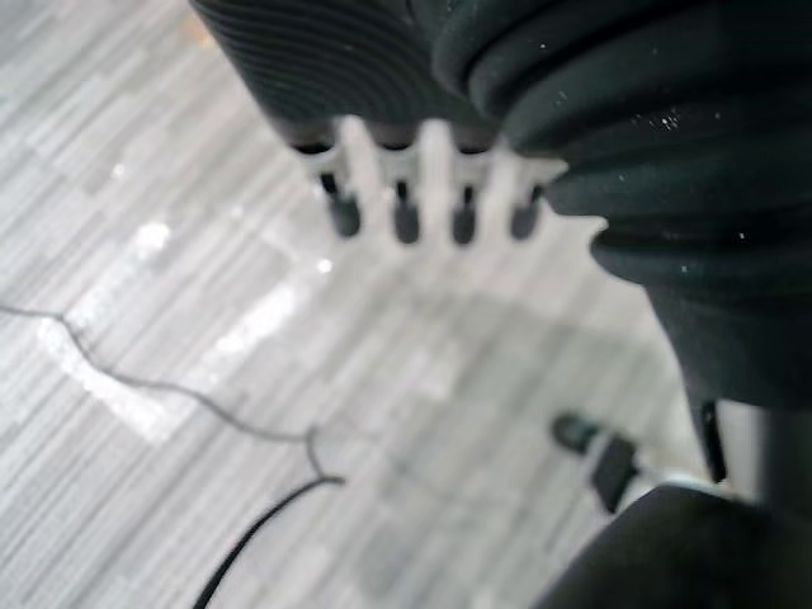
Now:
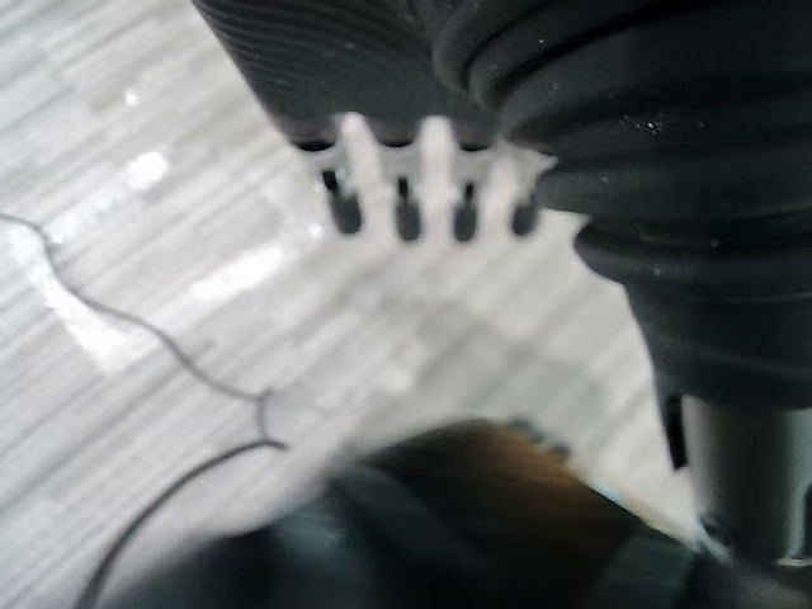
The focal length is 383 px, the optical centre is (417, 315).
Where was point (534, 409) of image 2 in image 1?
[582, 396]
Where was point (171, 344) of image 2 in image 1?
[209, 403]
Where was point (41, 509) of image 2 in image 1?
[118, 588]
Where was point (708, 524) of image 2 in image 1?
on the gripper
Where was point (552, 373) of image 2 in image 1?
[590, 354]
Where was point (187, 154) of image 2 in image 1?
[184, 216]
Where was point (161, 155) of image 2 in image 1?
[160, 223]
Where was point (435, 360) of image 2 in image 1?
[468, 366]
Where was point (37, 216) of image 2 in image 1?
[57, 306]
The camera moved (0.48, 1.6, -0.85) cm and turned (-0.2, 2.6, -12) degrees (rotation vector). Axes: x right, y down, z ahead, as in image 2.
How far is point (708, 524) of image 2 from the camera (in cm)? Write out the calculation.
Match in image 1: it moves with the camera, so can't triangulate
Estimated depth ≈ 8.1 cm
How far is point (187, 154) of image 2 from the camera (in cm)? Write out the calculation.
Match in image 1: (184, 216)
Lens distortion: small
Without the rotation = (184, 216) rotated by (0.2, -2.6, 12) degrees = (186, 162)
Shift in y = 162 − 154 = 8 px, too small to triangulate
Estimated depth ≈ 67.2 cm
